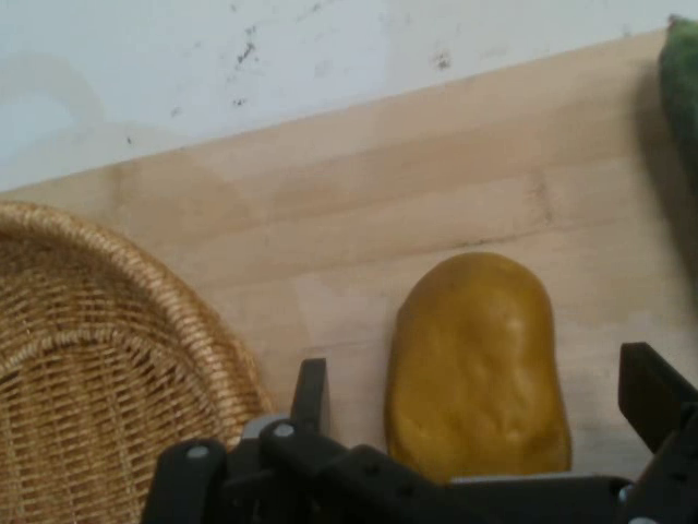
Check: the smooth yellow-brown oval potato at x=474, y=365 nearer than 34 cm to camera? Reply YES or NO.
YES
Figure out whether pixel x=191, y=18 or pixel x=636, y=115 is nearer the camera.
pixel x=636, y=115
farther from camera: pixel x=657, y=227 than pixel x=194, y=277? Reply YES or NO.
NO
